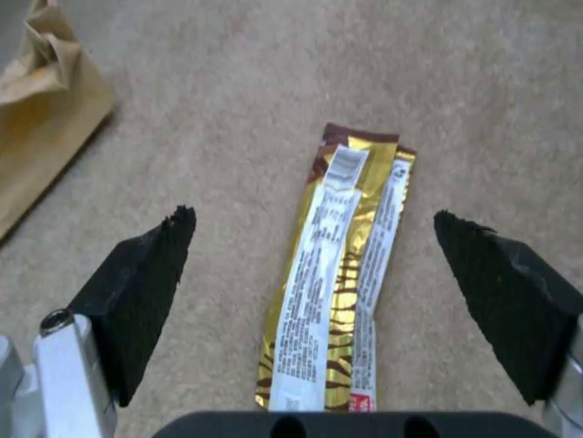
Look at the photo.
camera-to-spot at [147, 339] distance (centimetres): 8.2
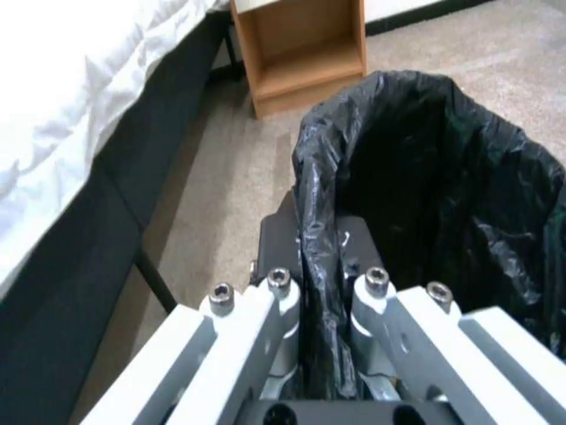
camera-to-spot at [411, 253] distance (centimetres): 21.8
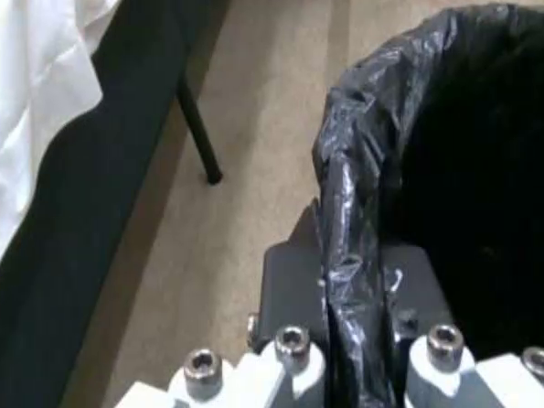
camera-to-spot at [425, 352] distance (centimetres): 8.4
